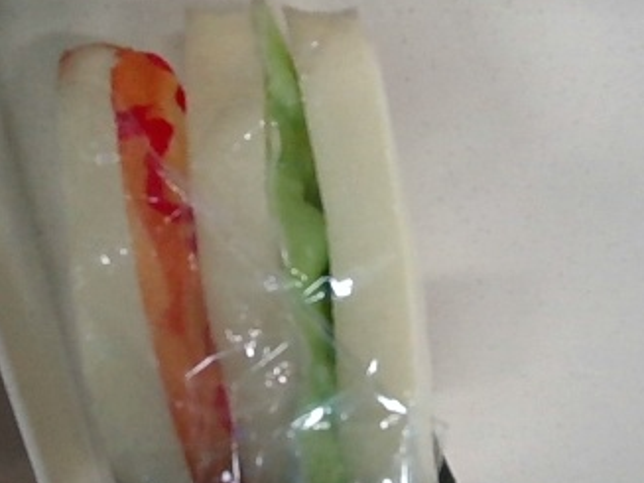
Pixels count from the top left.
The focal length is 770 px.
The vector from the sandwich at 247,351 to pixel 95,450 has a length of 10.5 centimetres.
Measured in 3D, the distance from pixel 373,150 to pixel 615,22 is 7.5 centimetres.
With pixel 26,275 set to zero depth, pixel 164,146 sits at -5.9 centimetres.
